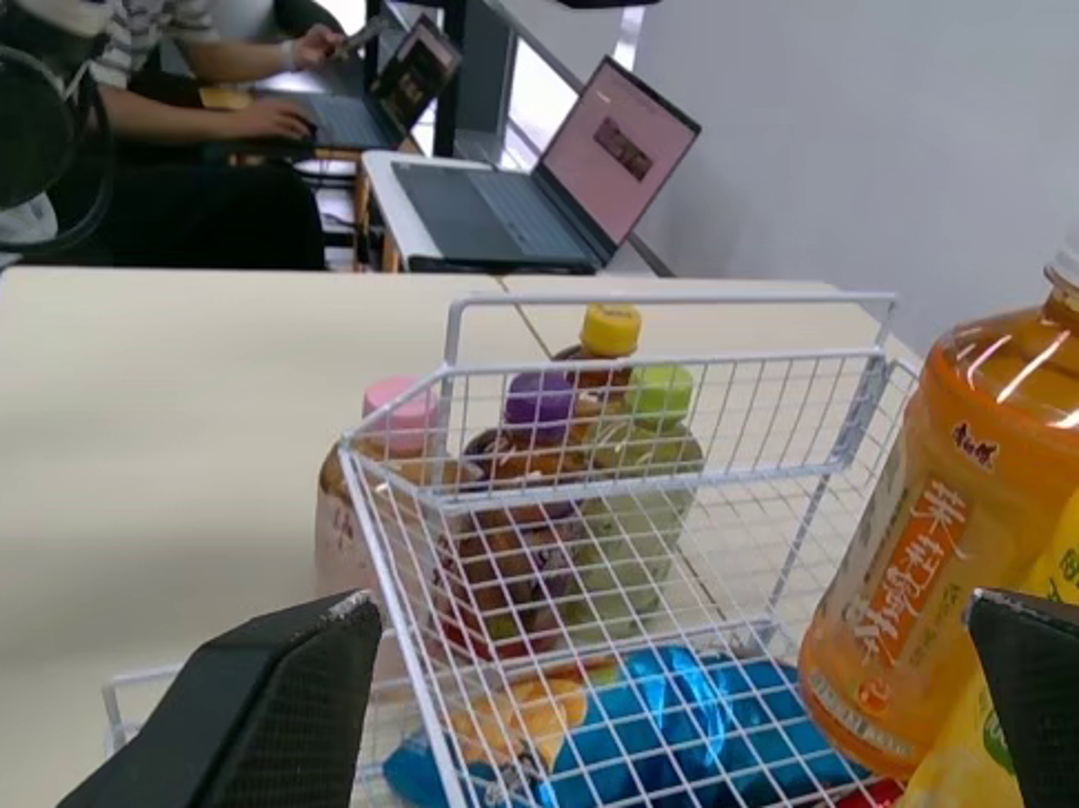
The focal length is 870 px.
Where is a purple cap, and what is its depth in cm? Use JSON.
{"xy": [549, 420], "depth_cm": 38.8}
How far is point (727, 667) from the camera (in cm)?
35.9
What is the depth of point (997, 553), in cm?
20.9
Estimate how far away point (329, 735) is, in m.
0.083
